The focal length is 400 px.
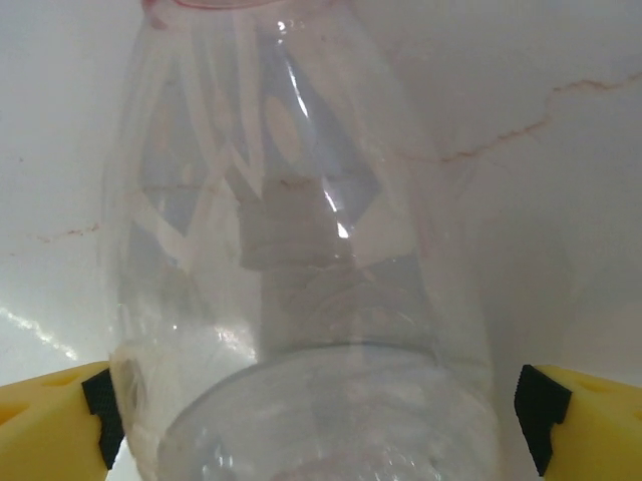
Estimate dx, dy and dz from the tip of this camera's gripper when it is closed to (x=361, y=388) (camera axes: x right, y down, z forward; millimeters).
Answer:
(10, 6, 10)

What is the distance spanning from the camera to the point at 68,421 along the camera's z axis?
0.073m

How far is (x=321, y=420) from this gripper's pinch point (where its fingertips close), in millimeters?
17

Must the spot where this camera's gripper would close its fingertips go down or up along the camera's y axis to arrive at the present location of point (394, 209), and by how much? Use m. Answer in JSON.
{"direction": "up", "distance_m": 0.041}

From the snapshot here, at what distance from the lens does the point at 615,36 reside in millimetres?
78

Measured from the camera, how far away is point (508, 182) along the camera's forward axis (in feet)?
0.292

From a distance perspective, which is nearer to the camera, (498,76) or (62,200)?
(498,76)

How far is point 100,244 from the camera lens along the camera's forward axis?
0.107 meters

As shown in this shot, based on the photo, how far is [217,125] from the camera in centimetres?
9.3

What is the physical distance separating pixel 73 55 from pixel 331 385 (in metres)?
0.103

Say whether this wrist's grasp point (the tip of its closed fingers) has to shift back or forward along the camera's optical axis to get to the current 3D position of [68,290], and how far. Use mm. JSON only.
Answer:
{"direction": "forward", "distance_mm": 19}

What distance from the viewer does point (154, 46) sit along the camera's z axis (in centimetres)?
9.0

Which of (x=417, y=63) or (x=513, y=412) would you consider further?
(x=513, y=412)

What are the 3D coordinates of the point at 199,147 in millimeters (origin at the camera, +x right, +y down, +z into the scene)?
(-29, -23, 96)

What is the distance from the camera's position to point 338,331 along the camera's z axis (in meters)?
0.104

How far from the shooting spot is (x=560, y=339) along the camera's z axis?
9.9 centimetres

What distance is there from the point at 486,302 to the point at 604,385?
29mm

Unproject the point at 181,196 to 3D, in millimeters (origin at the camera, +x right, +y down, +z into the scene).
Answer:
(-35, -11, 100)

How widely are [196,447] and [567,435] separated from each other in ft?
0.286

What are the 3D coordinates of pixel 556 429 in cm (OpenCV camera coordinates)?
(4.8, 3.8, 7.9)

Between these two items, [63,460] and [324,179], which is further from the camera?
[324,179]

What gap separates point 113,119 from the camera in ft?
0.315

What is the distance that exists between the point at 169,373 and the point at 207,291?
27 mm

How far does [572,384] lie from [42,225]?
5.27 inches

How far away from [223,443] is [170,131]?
8.1 centimetres
